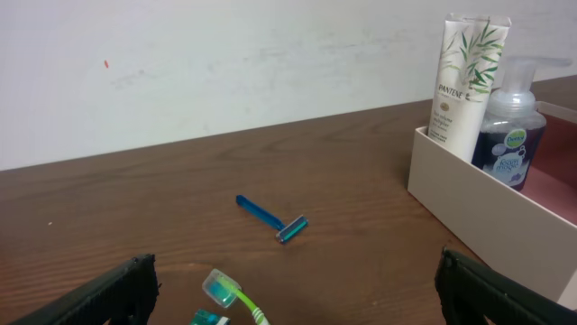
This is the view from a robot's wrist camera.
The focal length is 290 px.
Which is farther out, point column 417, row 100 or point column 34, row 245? Point column 417, row 100
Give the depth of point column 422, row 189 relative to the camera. Approximately 13.9 inches
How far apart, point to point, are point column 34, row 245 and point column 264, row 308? Approximately 12.7 inches
